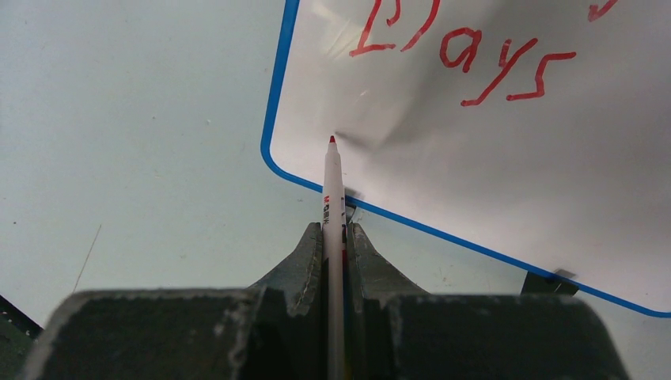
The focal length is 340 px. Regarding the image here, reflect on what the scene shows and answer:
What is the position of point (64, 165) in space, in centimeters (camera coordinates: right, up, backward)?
(-17.6, 1.7, -21.6)

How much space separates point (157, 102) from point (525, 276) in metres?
0.276

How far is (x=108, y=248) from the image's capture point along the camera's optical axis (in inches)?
8.47

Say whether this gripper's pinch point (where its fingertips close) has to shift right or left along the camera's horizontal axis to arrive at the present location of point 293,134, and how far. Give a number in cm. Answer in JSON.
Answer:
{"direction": "left", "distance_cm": 2.4}

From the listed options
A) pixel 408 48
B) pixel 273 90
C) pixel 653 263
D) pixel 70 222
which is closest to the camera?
pixel 408 48

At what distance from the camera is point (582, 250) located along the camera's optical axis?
199 millimetres

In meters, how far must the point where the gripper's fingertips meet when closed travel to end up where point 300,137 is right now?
0.065

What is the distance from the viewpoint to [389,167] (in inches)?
7.48

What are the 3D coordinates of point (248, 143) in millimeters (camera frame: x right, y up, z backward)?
(-60, 32, -227)

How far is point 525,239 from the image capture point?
8.01 inches

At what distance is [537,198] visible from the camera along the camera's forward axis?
7.18 inches

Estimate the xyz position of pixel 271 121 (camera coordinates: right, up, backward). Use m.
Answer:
(-0.036, 0.038, -0.186)

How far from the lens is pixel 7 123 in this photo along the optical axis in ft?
0.700

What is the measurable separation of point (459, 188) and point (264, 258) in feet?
0.423

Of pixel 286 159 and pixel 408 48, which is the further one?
pixel 286 159

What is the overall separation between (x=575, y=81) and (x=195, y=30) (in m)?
0.223

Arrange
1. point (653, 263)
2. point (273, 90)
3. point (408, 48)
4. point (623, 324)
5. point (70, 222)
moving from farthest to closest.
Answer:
point (623, 324)
point (70, 222)
point (653, 263)
point (273, 90)
point (408, 48)

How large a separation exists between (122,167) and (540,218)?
10.15 inches

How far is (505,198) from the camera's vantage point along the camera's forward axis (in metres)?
0.187

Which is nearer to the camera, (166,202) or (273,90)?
(273,90)

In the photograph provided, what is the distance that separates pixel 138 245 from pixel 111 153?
0.062 m

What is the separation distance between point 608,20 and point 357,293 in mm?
136

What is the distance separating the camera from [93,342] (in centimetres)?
3.2

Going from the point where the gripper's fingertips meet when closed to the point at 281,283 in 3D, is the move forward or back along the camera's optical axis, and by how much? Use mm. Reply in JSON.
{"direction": "back", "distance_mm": 68}

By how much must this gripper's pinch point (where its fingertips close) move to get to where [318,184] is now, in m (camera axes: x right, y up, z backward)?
(-0.012, 0.022, -0.061)

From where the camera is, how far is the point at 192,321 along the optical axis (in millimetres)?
33
